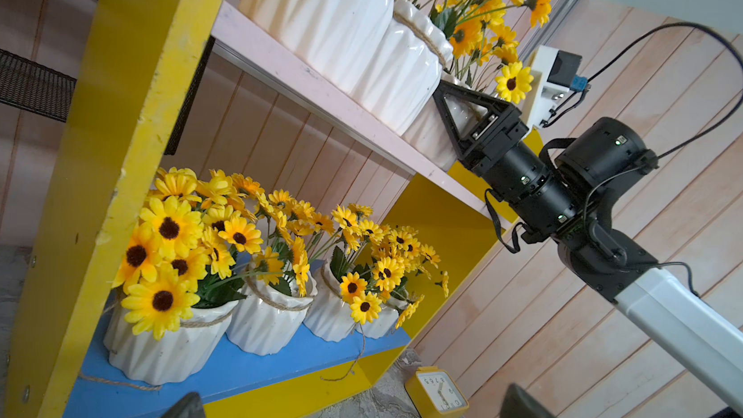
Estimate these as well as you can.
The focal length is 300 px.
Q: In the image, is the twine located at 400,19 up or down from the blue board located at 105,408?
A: up
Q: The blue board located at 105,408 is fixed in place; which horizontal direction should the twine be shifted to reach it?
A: left
